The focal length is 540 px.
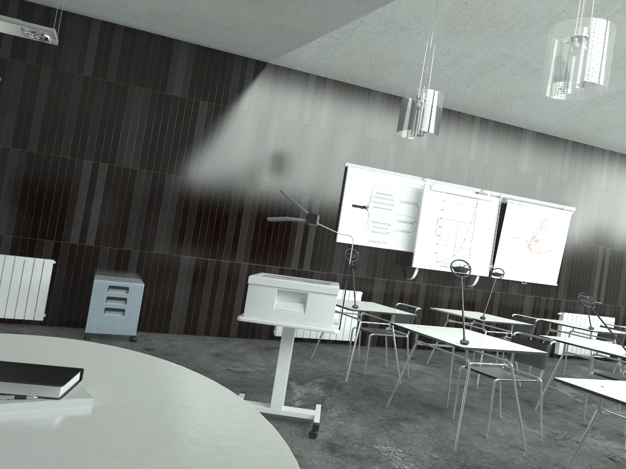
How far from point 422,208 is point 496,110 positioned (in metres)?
1.78

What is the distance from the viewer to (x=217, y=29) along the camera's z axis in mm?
5208

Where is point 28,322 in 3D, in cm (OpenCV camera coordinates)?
(-290, 89, 553)

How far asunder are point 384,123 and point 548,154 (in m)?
2.73

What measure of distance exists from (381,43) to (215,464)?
5782mm

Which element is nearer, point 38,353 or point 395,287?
point 38,353

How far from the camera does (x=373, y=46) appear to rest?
6.11 meters

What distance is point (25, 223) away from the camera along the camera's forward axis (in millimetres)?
5485

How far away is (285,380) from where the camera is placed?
349 centimetres

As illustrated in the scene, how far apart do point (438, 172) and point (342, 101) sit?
163cm

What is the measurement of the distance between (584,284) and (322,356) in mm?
4688

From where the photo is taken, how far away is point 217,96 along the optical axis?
20.3 ft

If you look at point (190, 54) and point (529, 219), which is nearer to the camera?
point (190, 54)

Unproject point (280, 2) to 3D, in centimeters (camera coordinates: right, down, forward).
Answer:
(-24, -172, 402)

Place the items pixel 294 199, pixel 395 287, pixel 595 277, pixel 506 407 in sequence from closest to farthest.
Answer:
pixel 506 407
pixel 294 199
pixel 395 287
pixel 595 277

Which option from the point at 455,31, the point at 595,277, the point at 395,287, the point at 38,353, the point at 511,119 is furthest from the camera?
the point at 595,277

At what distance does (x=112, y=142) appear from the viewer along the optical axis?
5.78 meters

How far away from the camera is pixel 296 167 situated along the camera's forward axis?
6.53 m

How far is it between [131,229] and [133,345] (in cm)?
132

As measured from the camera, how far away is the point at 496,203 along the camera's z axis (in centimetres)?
732

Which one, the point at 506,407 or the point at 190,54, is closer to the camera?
the point at 506,407

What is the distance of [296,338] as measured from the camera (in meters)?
6.59

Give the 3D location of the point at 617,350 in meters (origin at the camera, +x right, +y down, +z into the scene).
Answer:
(2.40, 0.92, 4.28)
